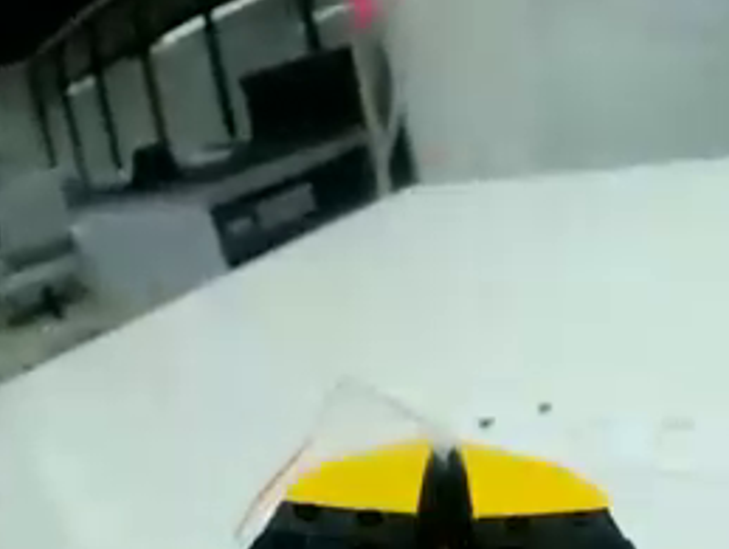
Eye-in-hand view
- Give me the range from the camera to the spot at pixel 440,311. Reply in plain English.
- That's 0.50 m.
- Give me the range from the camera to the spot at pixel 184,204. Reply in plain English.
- That's 2.09 m.
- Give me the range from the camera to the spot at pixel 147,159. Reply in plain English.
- That's 2.39 m.
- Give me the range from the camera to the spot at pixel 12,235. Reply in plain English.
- That's 2.64 m.
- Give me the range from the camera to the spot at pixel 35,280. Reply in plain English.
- That's 2.73 m.
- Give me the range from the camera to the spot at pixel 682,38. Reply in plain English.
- That's 2.08 m.
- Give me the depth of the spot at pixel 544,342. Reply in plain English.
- 0.40 m or so.
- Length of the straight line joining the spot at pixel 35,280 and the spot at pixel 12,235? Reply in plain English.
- 0.25 m or so.
